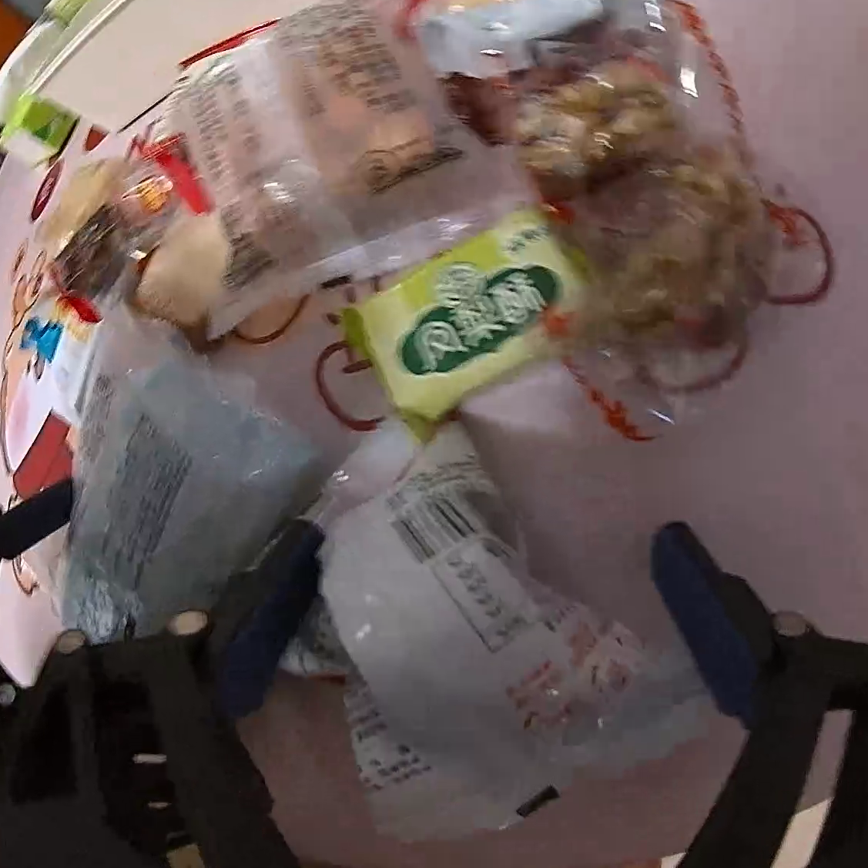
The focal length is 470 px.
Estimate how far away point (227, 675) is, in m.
0.064
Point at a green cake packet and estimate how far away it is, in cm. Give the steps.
Location: (458, 323)
Edge pixels: (377, 373), (569, 261)
Span in the image = √((569 - 377)² + (373 - 261)²) = 222 px
Actual span ≈ 5.8 cm
Distance = focal length × actual span / span in the image = 470 × 5.8 / 222 = 12.3 cm
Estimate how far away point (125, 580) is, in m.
0.118
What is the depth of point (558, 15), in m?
0.105
